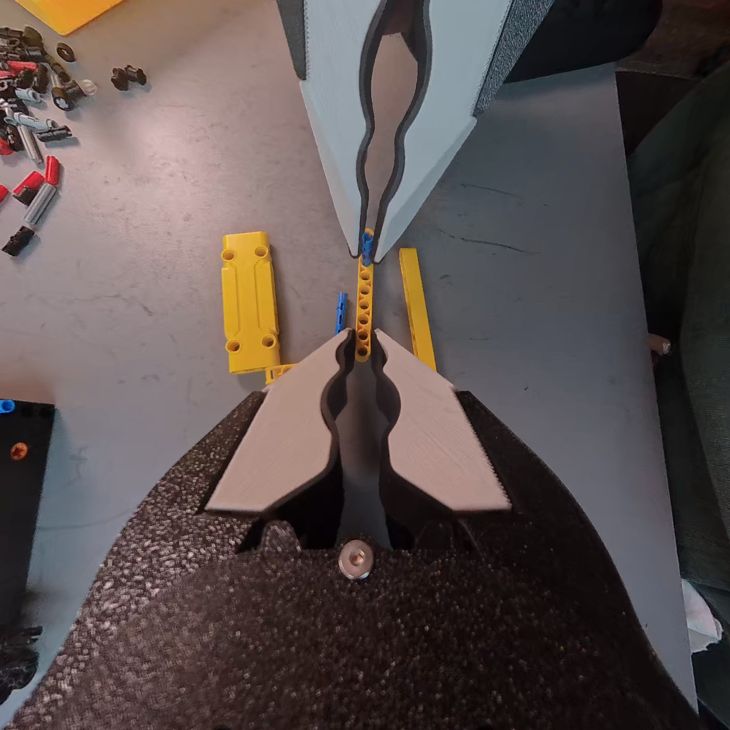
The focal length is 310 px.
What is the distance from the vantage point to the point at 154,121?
0.18 metres

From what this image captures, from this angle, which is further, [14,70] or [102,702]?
[14,70]

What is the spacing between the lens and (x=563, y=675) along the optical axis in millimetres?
40

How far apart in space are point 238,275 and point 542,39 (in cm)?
24.2

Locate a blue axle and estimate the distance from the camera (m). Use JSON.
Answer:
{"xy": [341, 311], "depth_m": 0.155}

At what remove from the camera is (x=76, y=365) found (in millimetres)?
144

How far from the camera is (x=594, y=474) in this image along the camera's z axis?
0.487ft

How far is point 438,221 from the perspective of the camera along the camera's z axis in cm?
17.7

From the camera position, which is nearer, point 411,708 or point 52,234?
point 411,708

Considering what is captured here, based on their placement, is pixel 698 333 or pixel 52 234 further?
pixel 52 234

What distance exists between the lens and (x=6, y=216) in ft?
0.52

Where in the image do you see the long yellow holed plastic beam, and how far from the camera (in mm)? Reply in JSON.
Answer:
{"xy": [364, 304], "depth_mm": 157}

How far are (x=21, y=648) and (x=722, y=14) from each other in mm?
2598

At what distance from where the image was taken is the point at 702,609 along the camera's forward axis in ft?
0.48

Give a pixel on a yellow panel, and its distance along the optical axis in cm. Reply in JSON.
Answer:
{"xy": [248, 302], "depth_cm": 15.0}

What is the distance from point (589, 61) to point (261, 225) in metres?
0.25

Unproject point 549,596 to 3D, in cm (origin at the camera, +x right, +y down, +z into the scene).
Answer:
(2.9, 3.6, 4.8)

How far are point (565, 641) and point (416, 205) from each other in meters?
0.14

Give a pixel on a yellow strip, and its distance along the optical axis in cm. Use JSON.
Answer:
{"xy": [416, 308], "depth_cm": 15.5}

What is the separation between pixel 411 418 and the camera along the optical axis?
8.7cm

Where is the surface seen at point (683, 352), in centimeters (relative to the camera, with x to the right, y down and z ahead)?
(14.3, -0.6, 13.8)
